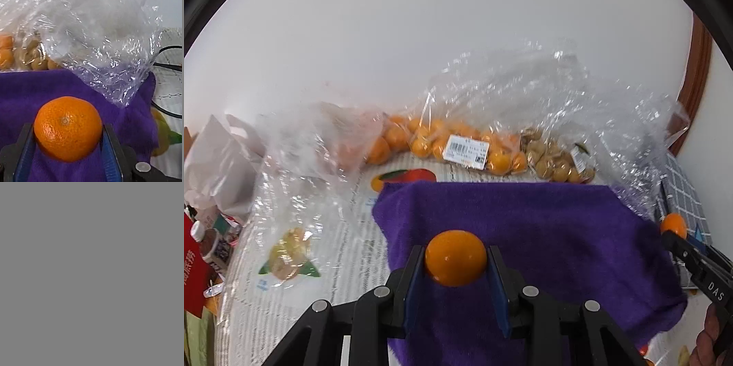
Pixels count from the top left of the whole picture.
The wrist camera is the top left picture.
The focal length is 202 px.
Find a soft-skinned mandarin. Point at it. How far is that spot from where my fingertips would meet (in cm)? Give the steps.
Where the fingertips would meet: pixel (69, 133), depth ~ 12.9 cm
Soft-skinned mandarin: pixel (67, 128), depth ~ 10.4 cm
Forward = object depth - fingertip depth = 10.4 - 12.9 = -2.5 cm
Right of the fingertips ~ -0.1 cm
Down from the fingertips ~ -1.0 cm
Straight-line distance = sqrt(forward**2 + right**2 + down**2) = sqrt((-2.5)**2 + (-0.1)**2 + (-1.0)**2) = 2.7 cm
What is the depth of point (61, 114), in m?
0.110
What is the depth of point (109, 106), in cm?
21.8
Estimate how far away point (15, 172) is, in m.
0.073
